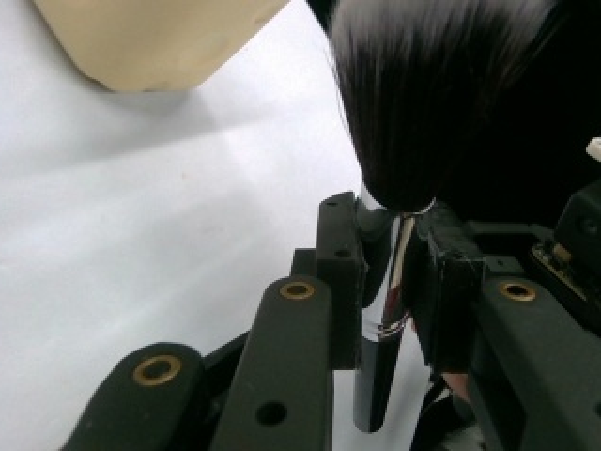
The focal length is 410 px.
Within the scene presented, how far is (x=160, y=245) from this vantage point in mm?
204

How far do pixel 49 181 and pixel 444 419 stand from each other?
308 mm

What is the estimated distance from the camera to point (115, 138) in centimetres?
21.0

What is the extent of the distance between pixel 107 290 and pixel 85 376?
0.114ft

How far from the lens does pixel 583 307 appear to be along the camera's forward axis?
0.494 ft

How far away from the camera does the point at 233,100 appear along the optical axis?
0.951 ft

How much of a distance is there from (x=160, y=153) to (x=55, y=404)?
0.127 metres

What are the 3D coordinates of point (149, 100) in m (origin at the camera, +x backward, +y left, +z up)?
(-0.235, 0.083, 0.070)

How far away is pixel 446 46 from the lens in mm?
65

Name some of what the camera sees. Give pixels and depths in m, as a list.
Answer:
- ferrule (391,254): 0.092 m

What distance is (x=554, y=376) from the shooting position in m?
0.052

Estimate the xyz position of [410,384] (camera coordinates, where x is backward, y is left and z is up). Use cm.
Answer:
(-30.6, -8.5, -12.2)

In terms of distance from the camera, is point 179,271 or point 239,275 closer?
point 179,271

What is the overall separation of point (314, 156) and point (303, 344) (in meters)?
0.287

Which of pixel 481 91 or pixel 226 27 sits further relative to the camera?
pixel 226 27

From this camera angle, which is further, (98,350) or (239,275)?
(239,275)

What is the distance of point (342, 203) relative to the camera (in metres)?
0.115

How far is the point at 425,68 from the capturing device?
2.67 inches
